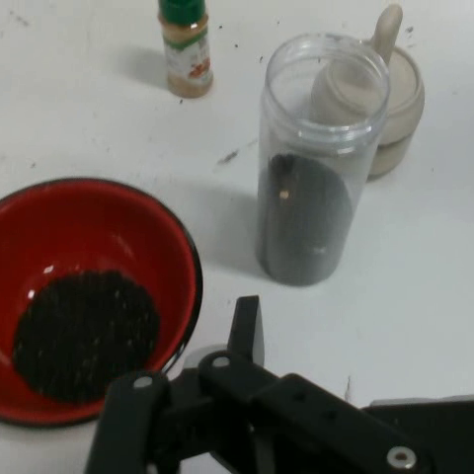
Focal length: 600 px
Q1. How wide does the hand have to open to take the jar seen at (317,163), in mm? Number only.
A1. 62

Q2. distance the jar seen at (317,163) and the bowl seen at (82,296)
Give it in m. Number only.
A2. 0.202

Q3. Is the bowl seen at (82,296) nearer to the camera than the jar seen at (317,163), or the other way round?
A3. jar

